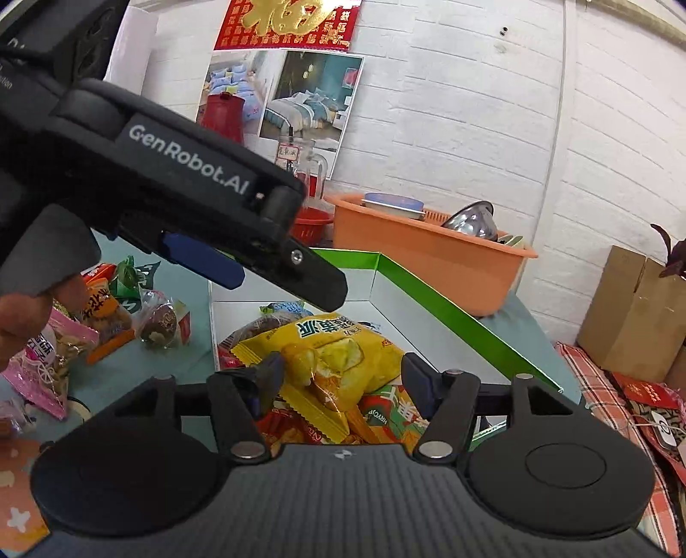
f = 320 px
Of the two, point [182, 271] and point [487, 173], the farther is point [487, 173].
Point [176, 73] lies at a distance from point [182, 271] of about 659 millimeters.
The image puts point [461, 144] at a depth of 581 millimeters.
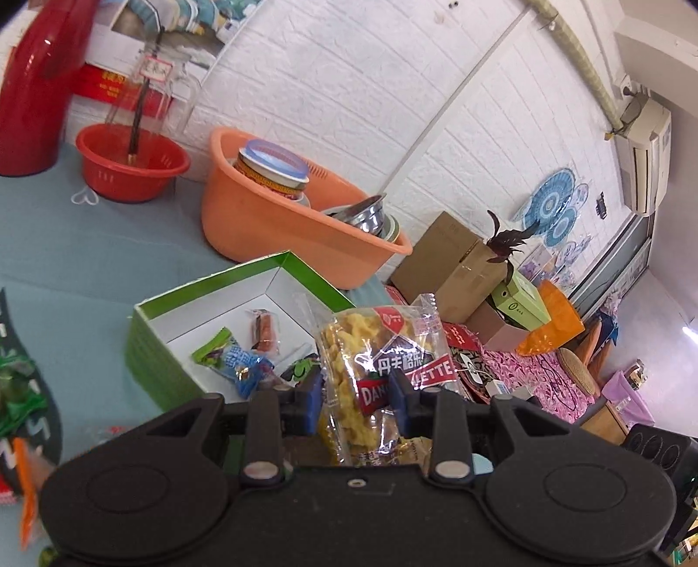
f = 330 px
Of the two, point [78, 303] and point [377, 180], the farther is point [377, 180].
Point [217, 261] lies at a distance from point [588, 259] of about 1996 millimeters.
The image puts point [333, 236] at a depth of 394 millimeters.
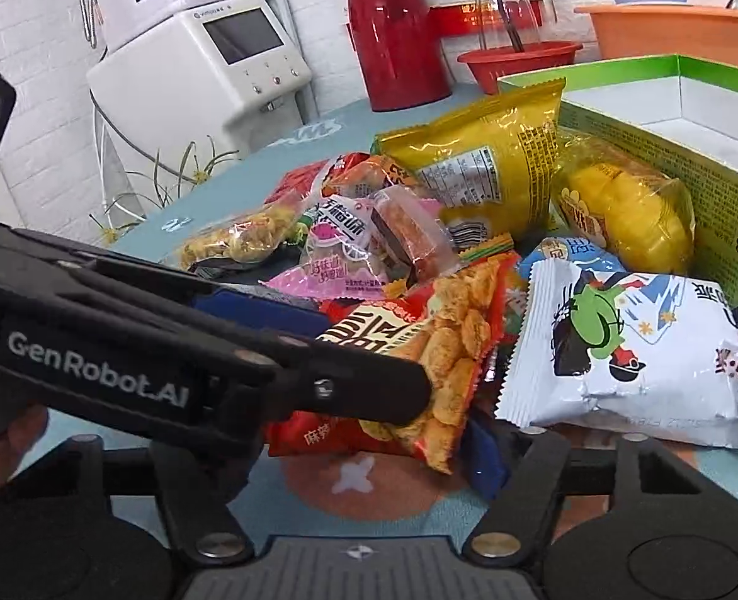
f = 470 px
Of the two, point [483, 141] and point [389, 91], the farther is point [389, 91].
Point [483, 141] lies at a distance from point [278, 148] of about 518 millimeters.
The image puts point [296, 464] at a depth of 172 millimeters.
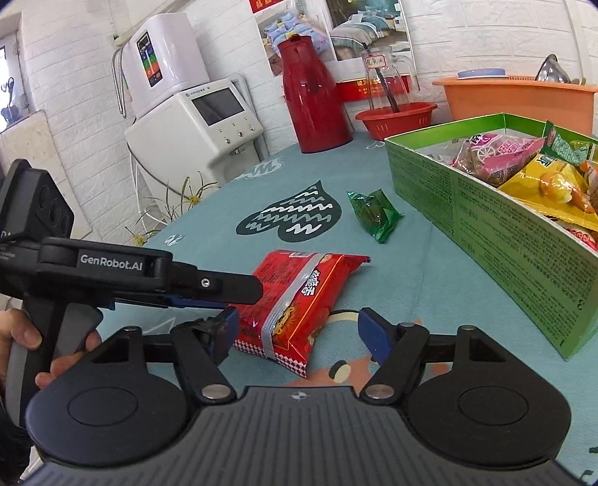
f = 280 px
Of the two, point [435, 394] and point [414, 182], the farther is point [414, 182].
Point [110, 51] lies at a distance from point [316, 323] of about 1296 millimeters.
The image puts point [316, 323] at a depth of 174 millimeters.
